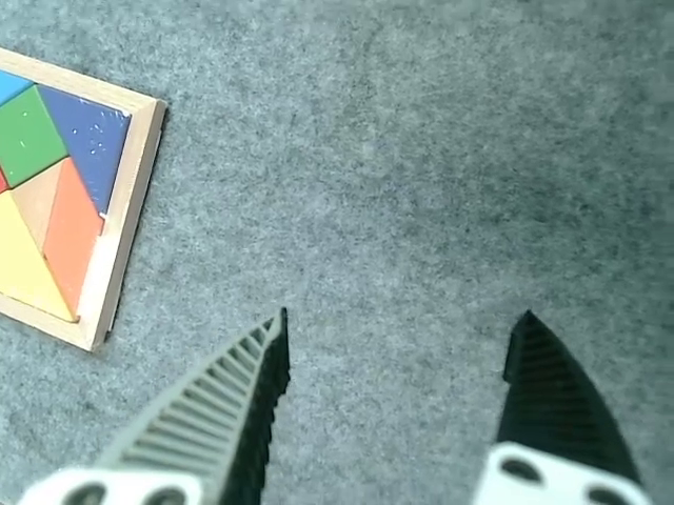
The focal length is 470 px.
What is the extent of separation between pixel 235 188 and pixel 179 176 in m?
0.024

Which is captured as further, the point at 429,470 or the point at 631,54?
the point at 429,470

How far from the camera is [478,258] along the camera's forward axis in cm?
18.0

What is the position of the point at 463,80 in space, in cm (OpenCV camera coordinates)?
(4.6, -6.3, 17.2)

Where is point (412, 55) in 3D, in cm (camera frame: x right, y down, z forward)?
(2.8, -7.3, 17.4)

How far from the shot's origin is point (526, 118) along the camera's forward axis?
170 millimetres

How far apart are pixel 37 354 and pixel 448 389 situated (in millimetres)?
184

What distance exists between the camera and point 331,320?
7.61 inches

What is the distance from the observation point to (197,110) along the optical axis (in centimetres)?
19.1

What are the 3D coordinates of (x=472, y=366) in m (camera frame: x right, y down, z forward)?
(0.053, 0.043, 0.185)

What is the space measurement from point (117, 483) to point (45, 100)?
0.176 meters

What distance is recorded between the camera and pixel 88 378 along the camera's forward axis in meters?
0.217

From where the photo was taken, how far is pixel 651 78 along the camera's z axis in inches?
6.38

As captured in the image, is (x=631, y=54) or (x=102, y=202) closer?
(x=631, y=54)

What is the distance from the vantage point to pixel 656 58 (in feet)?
0.528

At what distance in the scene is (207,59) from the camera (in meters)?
0.187

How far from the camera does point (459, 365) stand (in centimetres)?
18.6

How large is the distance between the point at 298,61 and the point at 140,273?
11.0cm

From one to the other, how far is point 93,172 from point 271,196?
73 millimetres

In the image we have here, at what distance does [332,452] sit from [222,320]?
7.3cm
